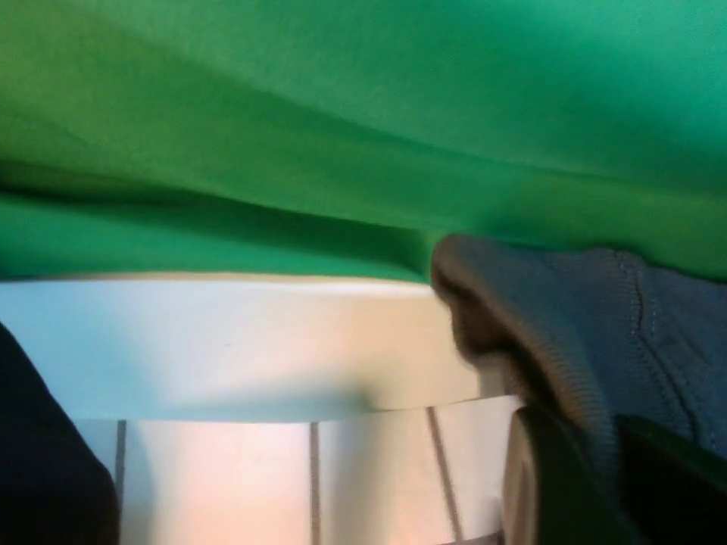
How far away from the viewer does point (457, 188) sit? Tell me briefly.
The camera is 16.4 cm from point (457, 188).
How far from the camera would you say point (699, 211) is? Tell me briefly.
It's 16.7 cm away.
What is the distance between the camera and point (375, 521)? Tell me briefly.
15.3 cm from the camera.
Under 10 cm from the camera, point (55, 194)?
No.
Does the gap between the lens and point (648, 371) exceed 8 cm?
Yes.
